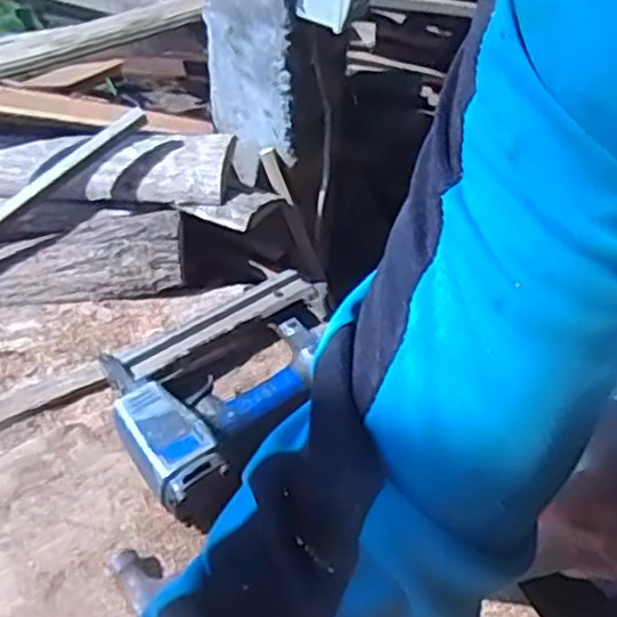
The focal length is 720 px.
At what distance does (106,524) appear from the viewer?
1.864 ft

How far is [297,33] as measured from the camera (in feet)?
2.959

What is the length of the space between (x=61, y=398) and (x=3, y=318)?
1.185 ft

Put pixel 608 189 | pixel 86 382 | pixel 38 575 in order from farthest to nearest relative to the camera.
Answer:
pixel 86 382
pixel 38 575
pixel 608 189

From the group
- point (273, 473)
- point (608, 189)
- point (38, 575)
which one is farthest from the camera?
point (38, 575)

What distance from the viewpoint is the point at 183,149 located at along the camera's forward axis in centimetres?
102.4

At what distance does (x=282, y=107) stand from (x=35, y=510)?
605mm

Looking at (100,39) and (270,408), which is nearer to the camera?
(270,408)

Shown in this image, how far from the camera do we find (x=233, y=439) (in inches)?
22.42

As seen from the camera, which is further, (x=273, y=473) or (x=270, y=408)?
(x=270, y=408)

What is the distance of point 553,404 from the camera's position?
0.204m

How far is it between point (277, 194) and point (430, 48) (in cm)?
49.5

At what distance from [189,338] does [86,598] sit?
0.217 m

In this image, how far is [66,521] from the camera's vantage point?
0.570 m

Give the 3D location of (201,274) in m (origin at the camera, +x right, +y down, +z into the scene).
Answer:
(-0.153, -0.050, 1.044)

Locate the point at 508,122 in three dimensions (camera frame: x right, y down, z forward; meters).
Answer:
(0.056, -0.052, 0.197)

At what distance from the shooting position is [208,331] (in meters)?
0.648

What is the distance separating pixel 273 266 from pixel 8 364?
1.262ft

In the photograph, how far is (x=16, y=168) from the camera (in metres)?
1.054

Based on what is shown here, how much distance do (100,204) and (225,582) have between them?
2.920ft

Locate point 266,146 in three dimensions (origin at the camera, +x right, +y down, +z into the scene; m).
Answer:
(-0.059, -0.229, 1.013)

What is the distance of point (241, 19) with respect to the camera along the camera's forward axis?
0.917 m

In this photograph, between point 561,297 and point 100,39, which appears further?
point 100,39
